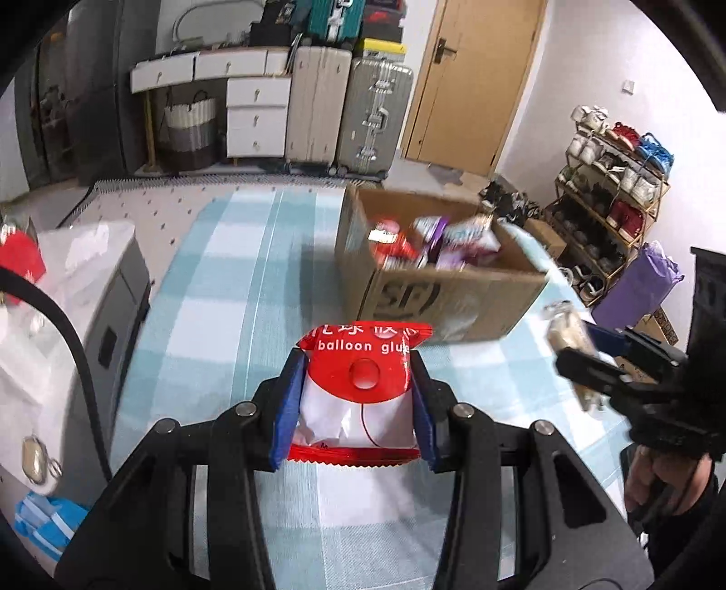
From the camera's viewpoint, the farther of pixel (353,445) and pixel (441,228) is pixel (441,228).
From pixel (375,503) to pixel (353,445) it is 182 millimetres.
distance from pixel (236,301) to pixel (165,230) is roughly 1256 millimetres
